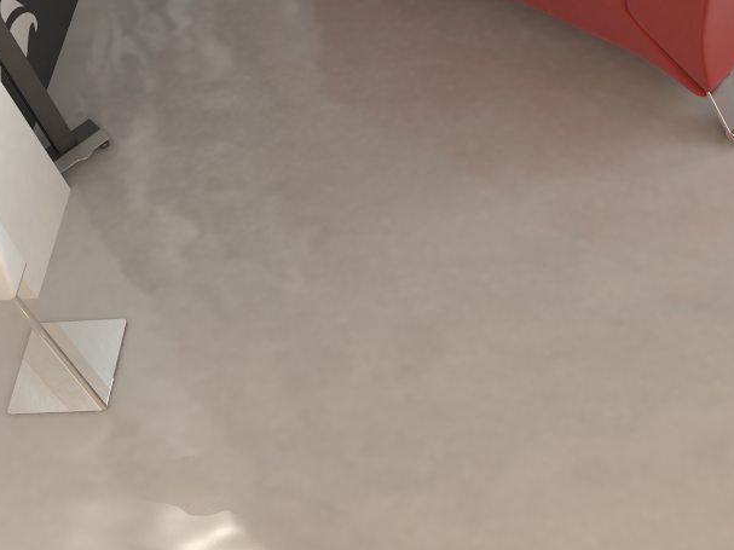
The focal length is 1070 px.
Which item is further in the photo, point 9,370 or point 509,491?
point 9,370

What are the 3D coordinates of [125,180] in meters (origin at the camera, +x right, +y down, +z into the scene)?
(-0.74, -0.29, 3.31)

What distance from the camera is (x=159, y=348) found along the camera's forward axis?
2.92 m

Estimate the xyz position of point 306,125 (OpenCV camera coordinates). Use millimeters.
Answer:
(-187, -463, 3296)

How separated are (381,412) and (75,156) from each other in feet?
4.46

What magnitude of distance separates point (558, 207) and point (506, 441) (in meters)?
0.71

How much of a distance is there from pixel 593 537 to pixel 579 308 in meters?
0.60

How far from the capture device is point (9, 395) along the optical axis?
9.62 feet

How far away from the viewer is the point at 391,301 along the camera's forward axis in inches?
113

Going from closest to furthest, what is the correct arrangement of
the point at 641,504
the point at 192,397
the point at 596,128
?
the point at 641,504 < the point at 192,397 < the point at 596,128

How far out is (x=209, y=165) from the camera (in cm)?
328

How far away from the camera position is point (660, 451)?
2.48 m

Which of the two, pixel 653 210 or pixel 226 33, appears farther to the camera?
pixel 226 33

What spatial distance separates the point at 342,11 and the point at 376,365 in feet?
4.54

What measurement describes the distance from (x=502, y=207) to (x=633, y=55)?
27.0 inches

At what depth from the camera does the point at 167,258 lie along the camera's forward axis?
3099 millimetres

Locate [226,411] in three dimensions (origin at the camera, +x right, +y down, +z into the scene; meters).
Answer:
(-0.36, 0.35, 2.77)

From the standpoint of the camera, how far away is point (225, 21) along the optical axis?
3.65 meters

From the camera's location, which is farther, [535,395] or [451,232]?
[451,232]

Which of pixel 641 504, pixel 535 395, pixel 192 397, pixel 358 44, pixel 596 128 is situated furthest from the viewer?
pixel 358 44

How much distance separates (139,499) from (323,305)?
0.68 metres

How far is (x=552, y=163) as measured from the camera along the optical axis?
302 centimetres

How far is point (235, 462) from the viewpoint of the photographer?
8.81 feet
